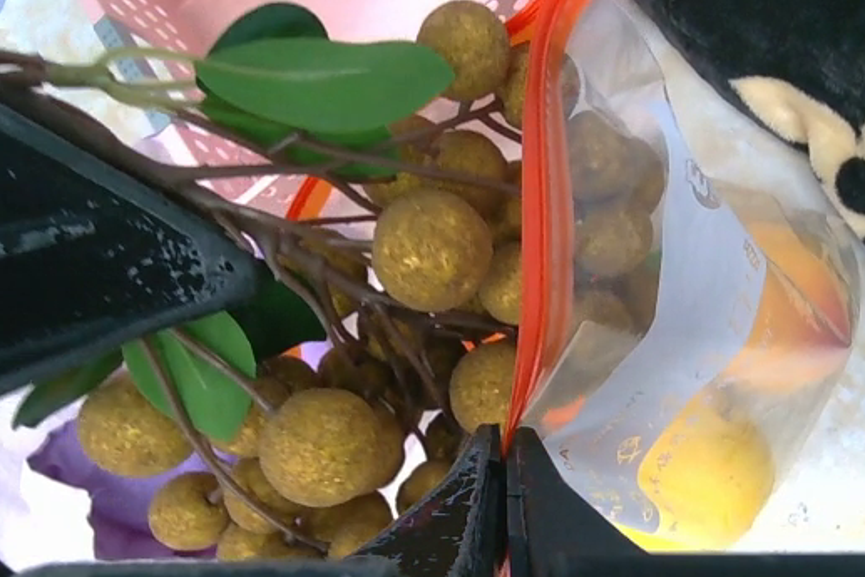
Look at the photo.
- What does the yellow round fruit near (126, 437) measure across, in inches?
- 1.0in
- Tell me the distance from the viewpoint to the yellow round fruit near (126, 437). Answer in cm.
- 15.1cm
